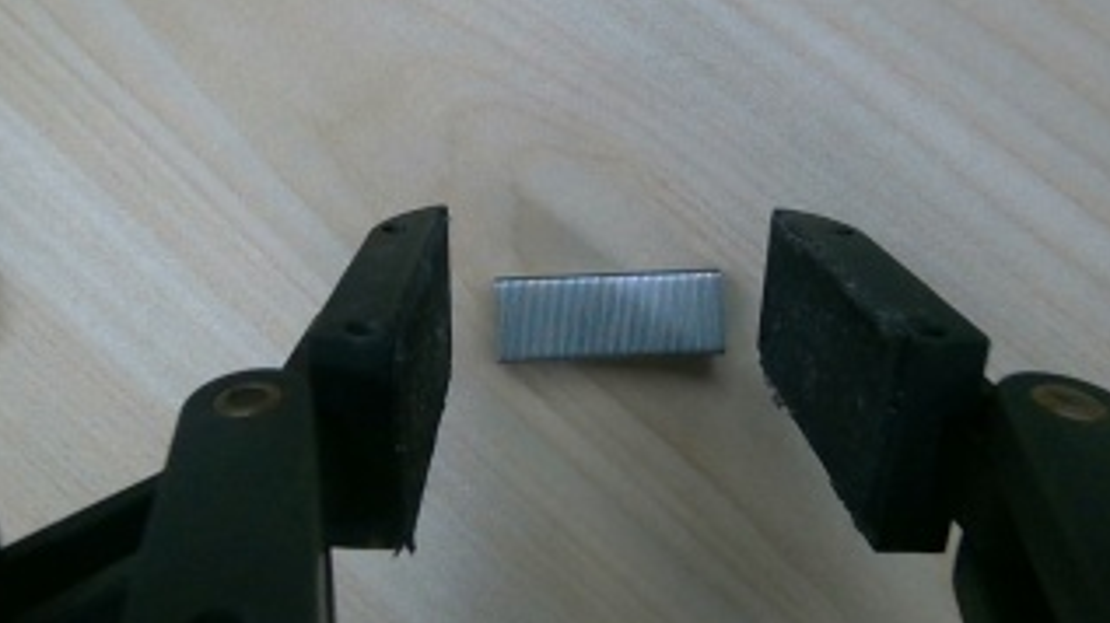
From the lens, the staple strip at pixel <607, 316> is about 11 cm away.
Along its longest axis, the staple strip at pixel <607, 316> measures 3 cm.
